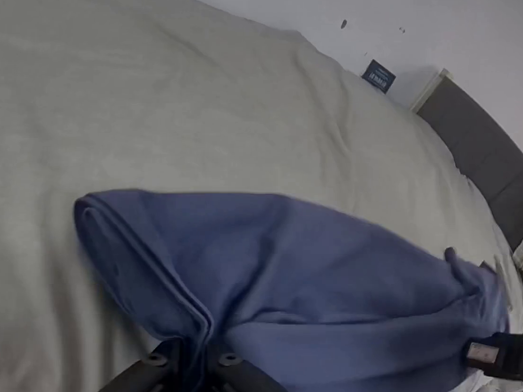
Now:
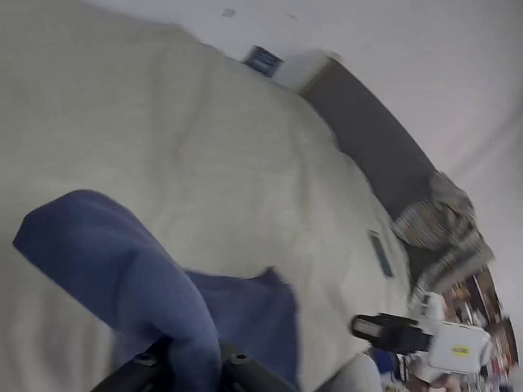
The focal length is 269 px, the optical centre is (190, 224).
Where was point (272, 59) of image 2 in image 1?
[386, 74]
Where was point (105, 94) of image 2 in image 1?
[266, 69]
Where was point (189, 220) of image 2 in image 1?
[373, 194]
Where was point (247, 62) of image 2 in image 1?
[365, 77]
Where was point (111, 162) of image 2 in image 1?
[293, 121]
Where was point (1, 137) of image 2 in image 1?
[176, 72]
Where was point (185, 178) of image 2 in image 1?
[358, 155]
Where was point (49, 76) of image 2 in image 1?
[208, 42]
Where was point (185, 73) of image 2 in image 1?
[323, 72]
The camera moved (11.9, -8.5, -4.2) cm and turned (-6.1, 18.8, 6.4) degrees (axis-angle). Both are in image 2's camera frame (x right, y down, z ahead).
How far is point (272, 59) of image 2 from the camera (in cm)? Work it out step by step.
Match in image 1: (386, 74)
Lens distortion: too large to triangulate
Depth ≈ 112.0 cm
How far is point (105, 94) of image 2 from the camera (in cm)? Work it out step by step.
Match in image 1: (266, 69)
Lens distortion: too large to triangulate
Depth ≈ 43.5 cm
